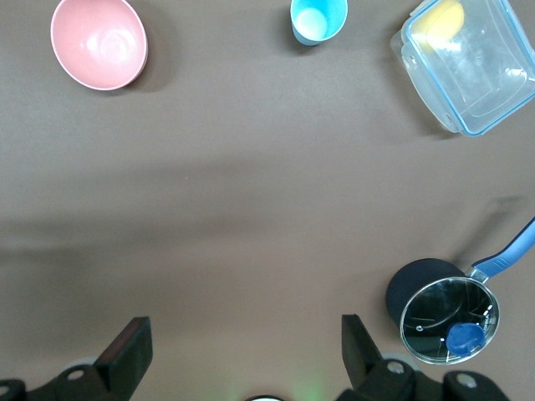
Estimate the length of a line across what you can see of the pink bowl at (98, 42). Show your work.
Actual size ≈ 13.7 cm
Opposite edges: (52, 45), (147, 45)
Size in pixels = 147 - 52 = 95 px
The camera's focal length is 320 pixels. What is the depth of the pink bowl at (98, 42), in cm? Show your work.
Distance from the camera = focal length * actual size / size in pixels = 320 * 13.7 / 95 = 46.1 cm
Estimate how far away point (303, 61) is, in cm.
52.4
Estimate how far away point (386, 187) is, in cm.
57.7
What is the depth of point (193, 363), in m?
0.66
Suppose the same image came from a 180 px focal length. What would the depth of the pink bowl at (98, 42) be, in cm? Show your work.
Distance from the camera = focal length * actual size / size in pixels = 180 * 13.7 / 95 = 26.0 cm
